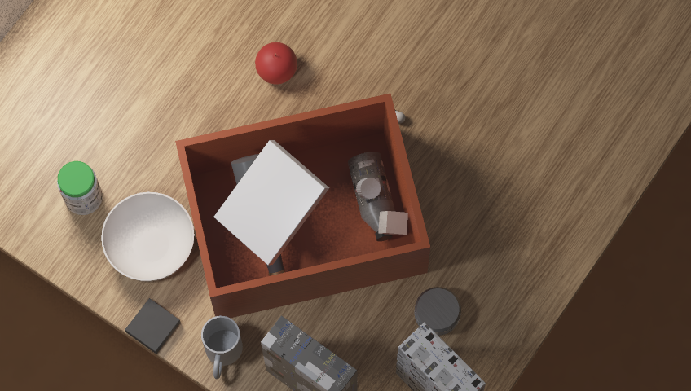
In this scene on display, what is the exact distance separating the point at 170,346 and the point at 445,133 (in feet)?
2.15

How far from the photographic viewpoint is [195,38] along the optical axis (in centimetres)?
386.0

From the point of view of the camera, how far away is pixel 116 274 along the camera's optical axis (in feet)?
12.19

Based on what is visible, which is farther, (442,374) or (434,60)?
(434,60)

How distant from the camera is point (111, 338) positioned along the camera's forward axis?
4.40 m

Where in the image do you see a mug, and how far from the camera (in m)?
[222,342], 3.670 m

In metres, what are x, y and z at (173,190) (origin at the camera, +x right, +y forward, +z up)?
(-0.324, 3.765, 0.010)

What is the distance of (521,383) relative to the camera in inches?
171.76

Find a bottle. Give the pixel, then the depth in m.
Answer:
[379, 203], 3.685 m

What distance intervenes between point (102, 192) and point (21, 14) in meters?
0.40

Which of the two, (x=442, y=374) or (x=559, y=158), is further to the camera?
(x=559, y=158)

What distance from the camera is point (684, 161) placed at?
4.52 m

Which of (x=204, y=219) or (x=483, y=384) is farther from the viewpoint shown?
(x=204, y=219)

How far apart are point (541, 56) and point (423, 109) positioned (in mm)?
252

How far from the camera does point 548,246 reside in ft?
12.23

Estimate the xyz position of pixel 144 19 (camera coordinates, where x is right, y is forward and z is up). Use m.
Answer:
(-0.389, 3.873, 0.340)

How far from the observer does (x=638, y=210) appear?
4.48 m

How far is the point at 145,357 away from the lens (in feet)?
14.39

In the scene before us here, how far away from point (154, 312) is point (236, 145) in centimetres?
34.1
